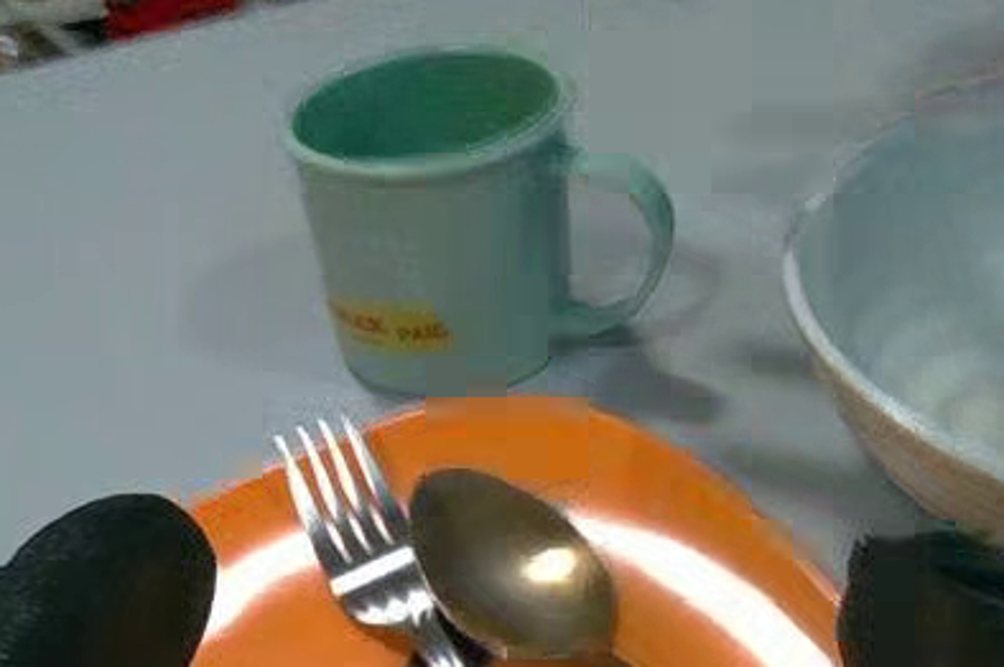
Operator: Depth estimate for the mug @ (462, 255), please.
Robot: 27.1 centimetres
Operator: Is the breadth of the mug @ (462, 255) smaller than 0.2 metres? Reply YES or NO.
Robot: YES
